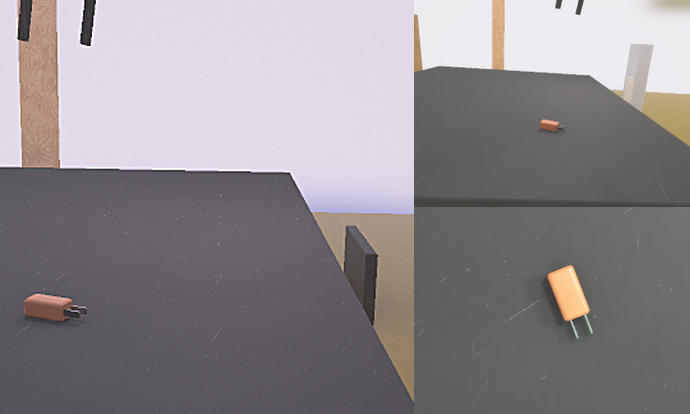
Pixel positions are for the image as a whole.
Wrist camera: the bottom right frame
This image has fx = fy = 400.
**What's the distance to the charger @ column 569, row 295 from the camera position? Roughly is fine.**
Around 0.33 m.

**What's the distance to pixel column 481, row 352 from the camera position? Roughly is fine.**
Around 0.36 m.

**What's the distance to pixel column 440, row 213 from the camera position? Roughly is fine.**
Around 0.35 m.

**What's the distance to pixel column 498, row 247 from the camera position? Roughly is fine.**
Around 0.35 m.

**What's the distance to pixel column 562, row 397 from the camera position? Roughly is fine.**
Around 0.36 m.

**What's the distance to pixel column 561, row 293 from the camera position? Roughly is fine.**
Around 0.33 m.

